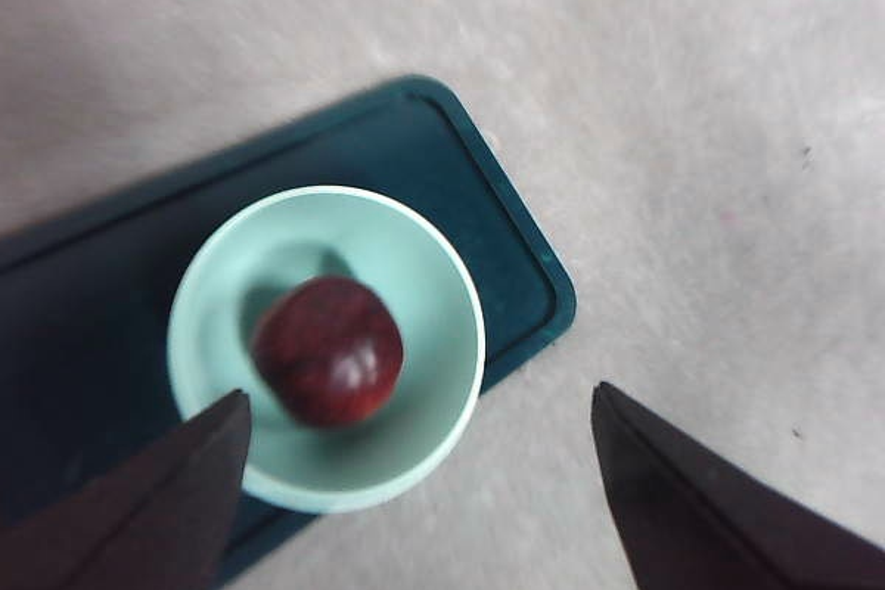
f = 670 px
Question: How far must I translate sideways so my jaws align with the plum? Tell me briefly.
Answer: Something like 3.8 centimeters to the left.

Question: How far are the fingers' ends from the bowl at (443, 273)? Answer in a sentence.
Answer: The bowl is 17.1 centimeters away.

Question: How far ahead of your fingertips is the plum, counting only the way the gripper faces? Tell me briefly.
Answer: About 12.3 centimeters.

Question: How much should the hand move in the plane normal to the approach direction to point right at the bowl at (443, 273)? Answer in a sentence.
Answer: You'd move 0.7 centimeters to the right and 4.4 centimeters down.

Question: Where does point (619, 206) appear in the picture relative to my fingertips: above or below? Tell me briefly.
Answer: Point (619, 206) appears above the fingertips in the picture.

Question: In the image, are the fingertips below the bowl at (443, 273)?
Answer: Yes.

